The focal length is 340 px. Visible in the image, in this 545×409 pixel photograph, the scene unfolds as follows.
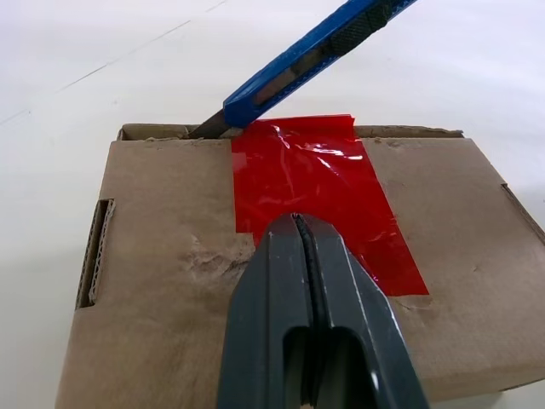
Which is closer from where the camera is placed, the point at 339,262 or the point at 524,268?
the point at 339,262

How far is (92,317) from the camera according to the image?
8.2 cm

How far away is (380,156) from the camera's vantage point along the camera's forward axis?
12.9 cm

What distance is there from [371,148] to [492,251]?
2.17 inches

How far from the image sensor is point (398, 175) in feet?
0.416

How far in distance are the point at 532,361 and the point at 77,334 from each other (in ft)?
0.377

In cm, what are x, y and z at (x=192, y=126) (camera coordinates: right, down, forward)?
(-3.0, -3.0, 12.6)

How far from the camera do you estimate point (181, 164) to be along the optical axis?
0.115 metres

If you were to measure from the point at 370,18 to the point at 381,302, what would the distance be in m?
0.090

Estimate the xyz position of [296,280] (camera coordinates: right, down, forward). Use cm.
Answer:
(0.5, 1.6, 6.9)

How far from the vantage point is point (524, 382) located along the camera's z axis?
0.087m

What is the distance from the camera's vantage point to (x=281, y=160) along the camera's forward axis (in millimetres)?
118

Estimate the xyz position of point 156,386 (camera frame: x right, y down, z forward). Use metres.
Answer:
(-0.026, 0.040, 0.073)

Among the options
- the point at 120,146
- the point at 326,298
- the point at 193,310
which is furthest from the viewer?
the point at 120,146

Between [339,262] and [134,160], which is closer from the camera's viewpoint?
[339,262]

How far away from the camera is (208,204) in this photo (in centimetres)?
10.6

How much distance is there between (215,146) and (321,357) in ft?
0.272

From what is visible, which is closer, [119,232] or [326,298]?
[326,298]

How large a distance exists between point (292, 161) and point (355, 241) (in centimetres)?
3.6

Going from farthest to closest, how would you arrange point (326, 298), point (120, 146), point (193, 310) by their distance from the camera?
point (120, 146) → point (193, 310) → point (326, 298)

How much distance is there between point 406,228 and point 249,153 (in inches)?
2.37

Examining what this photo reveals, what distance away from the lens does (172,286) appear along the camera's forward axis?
0.090m

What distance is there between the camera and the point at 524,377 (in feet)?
0.280
